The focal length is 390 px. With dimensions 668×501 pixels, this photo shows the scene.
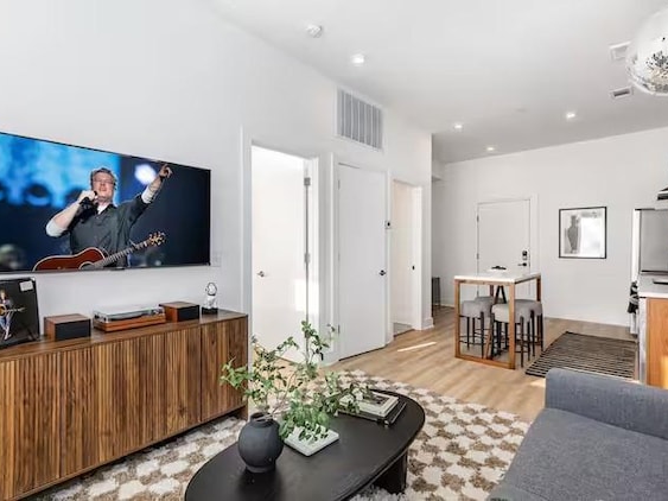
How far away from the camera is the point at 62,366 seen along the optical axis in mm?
1846

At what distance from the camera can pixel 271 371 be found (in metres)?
1.55

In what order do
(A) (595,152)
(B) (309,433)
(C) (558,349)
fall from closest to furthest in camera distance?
(B) (309,433) → (C) (558,349) → (A) (595,152)

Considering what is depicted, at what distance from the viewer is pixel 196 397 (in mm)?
2415

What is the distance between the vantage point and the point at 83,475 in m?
2.05

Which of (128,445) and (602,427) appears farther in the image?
(128,445)

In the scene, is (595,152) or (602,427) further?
(595,152)

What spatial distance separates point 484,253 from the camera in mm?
7376

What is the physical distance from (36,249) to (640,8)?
4.22 metres

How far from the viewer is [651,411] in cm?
169

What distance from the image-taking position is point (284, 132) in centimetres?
356

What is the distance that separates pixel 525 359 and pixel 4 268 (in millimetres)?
4598

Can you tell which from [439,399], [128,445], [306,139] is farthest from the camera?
[306,139]

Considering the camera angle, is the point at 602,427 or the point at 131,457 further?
the point at 131,457

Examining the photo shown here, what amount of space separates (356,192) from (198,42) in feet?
7.19

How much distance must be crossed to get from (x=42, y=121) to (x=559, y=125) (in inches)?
232

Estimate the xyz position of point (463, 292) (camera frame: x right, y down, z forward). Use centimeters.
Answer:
(247, 81, 762)

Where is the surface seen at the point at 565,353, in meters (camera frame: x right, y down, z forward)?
(2.62, 1.16, 4.55)

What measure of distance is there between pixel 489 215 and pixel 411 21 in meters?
5.01

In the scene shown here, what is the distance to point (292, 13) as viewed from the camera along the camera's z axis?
9.51 ft

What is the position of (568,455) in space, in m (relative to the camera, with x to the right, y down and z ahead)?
(0.88, 0.76, 1.50)

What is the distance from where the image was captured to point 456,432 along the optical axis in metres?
2.59

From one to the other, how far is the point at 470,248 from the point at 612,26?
4780 millimetres
